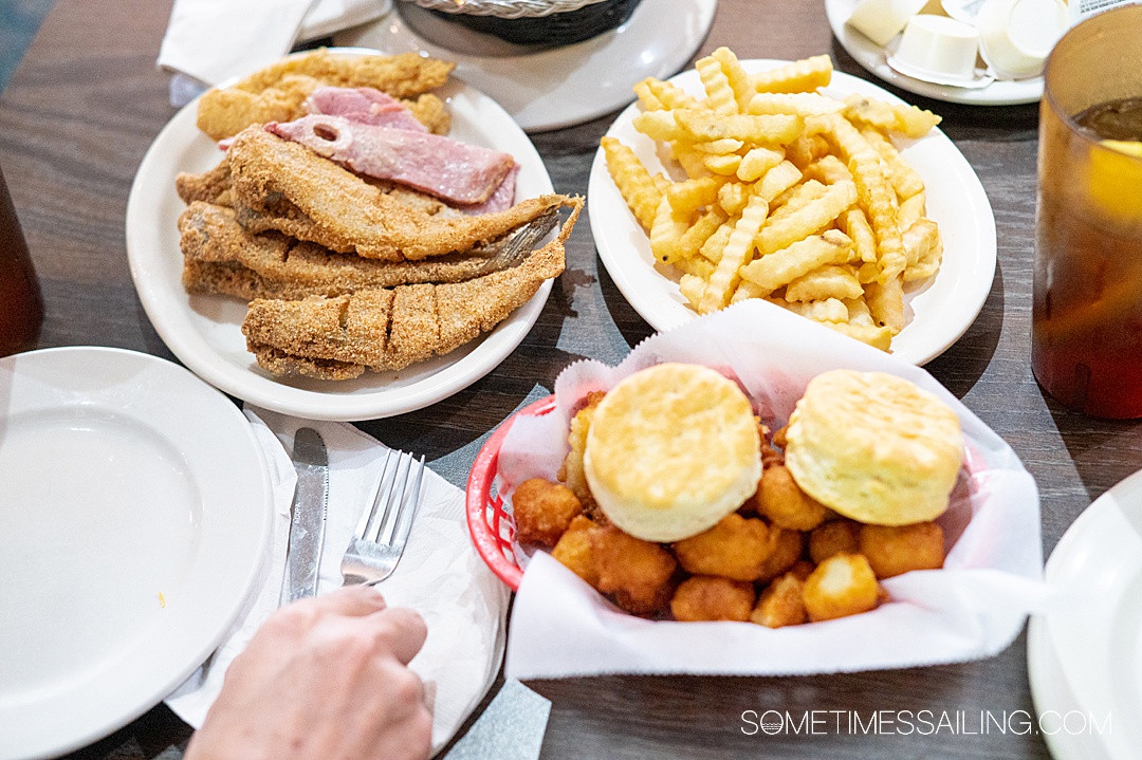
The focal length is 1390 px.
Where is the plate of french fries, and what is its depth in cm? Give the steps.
Position in the image: (794, 205)
Endpoints: (595, 158), (993, 254)
Span in pixels = √((993 − 595)² + (254 − 158)²) = 409 px
Real span ≈ 21.9 cm
Distance = focal length × real span ÷ span in pixels = 1390 × 21.9 ÷ 409 = 74.4 cm
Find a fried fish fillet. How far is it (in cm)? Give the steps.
Position in the image: (301, 262)
Endpoints: (183, 254), (516, 262)
Span in pixels = √((516 − 183)² + (262 − 254)²) = 333 px
Real span ≈ 18.4 cm
Distance = focal length × real span ÷ span in pixels = 1390 × 18.4 ÷ 333 = 76.8 cm
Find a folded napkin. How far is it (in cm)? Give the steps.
Position in the image: (413, 578)
Endpoints: (245, 414), (499, 661)
Span in pixels = √((499 − 245)² + (661 − 414)²) = 354 px
Real span ≈ 17.0 cm
Distance = focal length × real span ÷ span in pixels = 1390 × 17.0 ÷ 354 = 66.8 cm
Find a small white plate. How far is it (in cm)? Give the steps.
Position in the image: (223, 316)
Endpoints: (133, 278), (548, 289)
Span in pixels = √((548 − 133)² + (289 − 278)²) = 415 px
Real span ≈ 22.9 cm
Distance = focal length × real span ÷ span in pixels = 1390 × 22.9 ÷ 415 = 76.7 cm
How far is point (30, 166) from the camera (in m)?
0.899
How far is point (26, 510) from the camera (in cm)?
70.2
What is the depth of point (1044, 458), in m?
0.704
